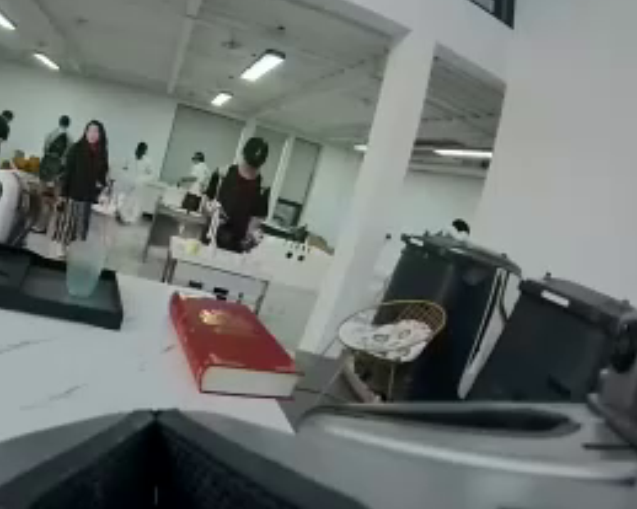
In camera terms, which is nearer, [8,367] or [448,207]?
[8,367]

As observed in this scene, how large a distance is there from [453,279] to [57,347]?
199.9cm

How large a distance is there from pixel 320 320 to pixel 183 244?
1.164m

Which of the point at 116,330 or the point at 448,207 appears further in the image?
the point at 448,207

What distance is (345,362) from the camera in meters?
2.715

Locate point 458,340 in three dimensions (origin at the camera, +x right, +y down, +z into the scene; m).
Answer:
(0.788, 0.464, 2.202)

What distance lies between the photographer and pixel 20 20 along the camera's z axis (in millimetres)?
3099

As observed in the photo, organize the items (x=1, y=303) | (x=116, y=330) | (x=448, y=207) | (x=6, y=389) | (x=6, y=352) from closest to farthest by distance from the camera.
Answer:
1. (x=6, y=389)
2. (x=6, y=352)
3. (x=1, y=303)
4. (x=116, y=330)
5. (x=448, y=207)

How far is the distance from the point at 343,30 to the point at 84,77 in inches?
140.07

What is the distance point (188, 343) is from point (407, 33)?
2749mm

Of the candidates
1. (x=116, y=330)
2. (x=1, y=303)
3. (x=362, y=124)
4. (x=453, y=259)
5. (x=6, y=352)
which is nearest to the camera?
(x=6, y=352)

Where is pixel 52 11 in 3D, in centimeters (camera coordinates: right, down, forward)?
(-281.9, -299.0, 307.2)

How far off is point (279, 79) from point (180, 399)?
16.900 feet

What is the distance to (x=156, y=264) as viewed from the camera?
4195mm

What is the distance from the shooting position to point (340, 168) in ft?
19.515

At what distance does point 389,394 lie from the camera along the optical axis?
2.134 meters

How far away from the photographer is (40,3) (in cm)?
285.1

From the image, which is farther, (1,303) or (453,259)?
(453,259)

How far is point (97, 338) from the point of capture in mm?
518

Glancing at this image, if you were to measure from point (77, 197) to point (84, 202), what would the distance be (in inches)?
3.60

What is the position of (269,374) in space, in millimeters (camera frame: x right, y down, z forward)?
(-67, 187, 576)

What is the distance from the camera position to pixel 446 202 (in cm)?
636.8

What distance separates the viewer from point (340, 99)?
17.671ft
